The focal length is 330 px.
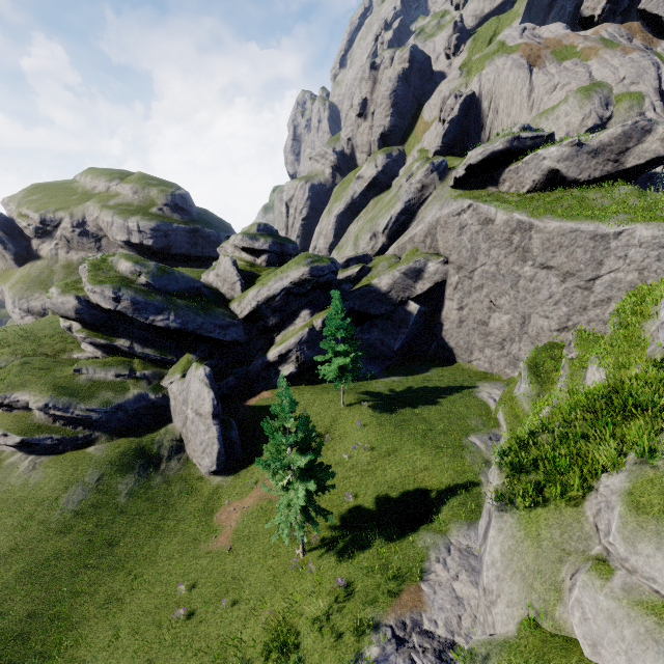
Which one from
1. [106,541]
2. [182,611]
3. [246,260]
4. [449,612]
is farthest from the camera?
[246,260]

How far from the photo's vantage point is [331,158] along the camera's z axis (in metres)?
72.0

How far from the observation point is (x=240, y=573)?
64.2ft

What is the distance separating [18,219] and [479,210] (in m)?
68.3

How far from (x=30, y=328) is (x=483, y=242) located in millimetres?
51800

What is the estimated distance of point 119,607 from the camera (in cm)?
1889

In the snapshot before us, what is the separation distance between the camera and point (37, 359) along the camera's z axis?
3241cm

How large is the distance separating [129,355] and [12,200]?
48.7 meters

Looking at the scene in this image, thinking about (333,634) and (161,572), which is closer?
(333,634)

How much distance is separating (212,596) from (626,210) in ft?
122

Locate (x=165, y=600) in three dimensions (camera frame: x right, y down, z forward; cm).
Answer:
(-949, 1529, 1892)

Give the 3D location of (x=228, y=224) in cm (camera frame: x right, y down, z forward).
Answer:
(-2186, -2274, 7031)

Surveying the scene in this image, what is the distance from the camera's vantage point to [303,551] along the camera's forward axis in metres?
19.0

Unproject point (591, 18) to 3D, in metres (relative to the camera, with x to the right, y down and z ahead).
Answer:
(41.44, -50.04, 52.94)

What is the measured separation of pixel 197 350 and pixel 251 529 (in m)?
18.5

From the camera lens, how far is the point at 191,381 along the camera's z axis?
29.3 m

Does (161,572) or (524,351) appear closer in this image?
(161,572)

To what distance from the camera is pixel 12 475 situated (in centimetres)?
2567

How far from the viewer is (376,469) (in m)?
24.1

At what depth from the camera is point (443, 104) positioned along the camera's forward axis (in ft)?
186

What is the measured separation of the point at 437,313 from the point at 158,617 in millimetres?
36280

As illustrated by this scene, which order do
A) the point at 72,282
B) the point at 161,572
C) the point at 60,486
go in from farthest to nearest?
the point at 72,282 → the point at 60,486 → the point at 161,572

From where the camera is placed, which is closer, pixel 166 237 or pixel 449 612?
pixel 449 612
